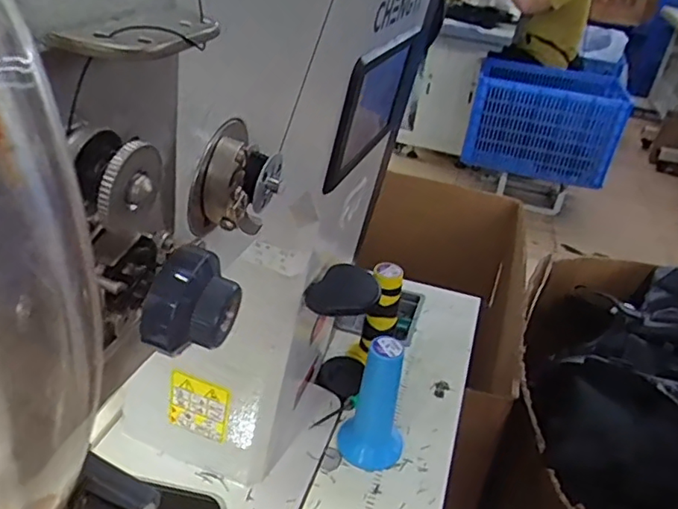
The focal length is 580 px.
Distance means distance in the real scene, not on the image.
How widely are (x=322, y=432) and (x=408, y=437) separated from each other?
8.2 centimetres

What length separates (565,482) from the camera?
0.699m

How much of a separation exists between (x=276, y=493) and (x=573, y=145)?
2.509m

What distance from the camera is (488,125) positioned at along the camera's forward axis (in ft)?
8.667

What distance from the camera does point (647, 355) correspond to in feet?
2.933

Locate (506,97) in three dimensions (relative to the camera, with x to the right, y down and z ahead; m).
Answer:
(0.749, -0.703, 2.595)

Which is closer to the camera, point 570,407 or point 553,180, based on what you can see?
point 570,407

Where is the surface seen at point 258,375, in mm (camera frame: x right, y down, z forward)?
(-59, 88, 421)

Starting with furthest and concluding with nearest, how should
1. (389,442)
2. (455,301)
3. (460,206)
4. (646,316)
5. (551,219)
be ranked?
(551,219), (460,206), (646,316), (455,301), (389,442)

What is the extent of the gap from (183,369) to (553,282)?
0.890m

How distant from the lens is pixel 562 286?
3.748 feet

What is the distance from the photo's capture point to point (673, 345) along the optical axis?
0.891m

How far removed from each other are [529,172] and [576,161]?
22.8cm

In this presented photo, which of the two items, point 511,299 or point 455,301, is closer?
point 455,301

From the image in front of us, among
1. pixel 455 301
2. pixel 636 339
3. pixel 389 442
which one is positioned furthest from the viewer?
pixel 636 339

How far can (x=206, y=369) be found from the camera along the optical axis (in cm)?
43.1

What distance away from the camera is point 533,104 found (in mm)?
2588

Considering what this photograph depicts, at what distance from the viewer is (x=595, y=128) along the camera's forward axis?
8.613 feet

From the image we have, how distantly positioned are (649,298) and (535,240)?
1.473 m

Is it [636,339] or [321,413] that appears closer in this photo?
[321,413]

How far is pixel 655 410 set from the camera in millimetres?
665

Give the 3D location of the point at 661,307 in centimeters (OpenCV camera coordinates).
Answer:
(56.7, 9.4, 101.8)

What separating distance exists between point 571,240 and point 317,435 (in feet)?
7.537
